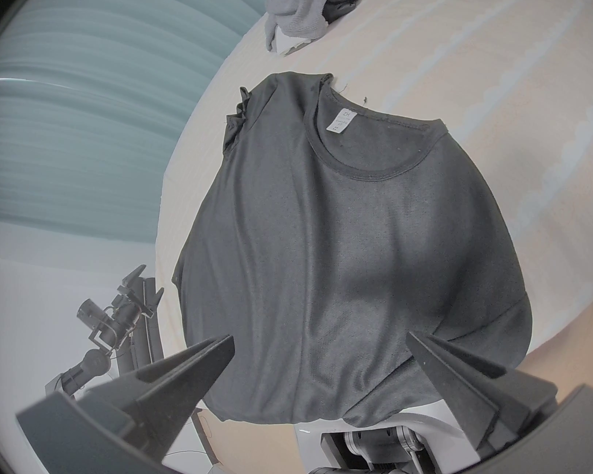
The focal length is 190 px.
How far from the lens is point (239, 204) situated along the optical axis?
0.289 metres

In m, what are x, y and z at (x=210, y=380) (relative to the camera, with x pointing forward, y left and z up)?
(0.068, 0.040, -0.063)

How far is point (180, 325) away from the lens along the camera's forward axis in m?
0.474

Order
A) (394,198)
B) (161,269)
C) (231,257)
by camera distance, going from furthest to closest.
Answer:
1. (161,269)
2. (231,257)
3. (394,198)

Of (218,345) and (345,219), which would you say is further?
(345,219)

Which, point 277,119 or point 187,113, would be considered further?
point 187,113

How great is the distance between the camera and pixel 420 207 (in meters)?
0.119

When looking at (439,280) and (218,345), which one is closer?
(218,345)

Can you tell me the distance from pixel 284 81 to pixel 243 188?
184 mm

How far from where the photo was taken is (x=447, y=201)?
0.106m

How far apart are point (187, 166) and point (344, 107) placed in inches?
25.97

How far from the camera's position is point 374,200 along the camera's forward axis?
14.6 centimetres

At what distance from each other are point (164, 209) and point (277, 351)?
3.303 ft

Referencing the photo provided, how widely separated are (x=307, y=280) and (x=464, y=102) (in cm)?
20.8

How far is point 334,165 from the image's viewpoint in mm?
176

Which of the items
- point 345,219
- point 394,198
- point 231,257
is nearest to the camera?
point 394,198

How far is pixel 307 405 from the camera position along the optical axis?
0.523 ft

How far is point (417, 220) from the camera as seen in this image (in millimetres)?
119

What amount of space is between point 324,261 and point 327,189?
0.068 meters

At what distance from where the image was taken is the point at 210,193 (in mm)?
388

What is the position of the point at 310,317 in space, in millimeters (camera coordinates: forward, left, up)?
(162, -12, -73)

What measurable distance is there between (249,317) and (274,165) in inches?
8.04

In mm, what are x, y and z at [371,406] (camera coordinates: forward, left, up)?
(119, -61, -145)
